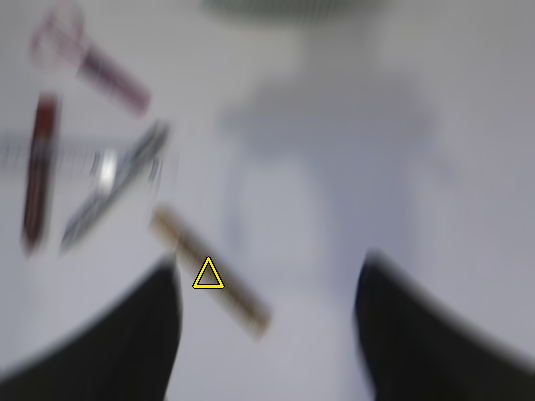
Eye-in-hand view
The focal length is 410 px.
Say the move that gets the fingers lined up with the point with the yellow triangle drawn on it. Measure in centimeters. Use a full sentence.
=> The in-plane displacement between the gripper axis and the point with the yellow triangle drawn on it amounts to 4.3cm left and 12.8cm down.
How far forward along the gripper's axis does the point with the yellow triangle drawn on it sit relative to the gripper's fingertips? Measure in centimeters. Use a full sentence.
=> Looking down the gripper's axis, the fingertips are behind the point with the yellow triangle drawn on it by 17.3cm.
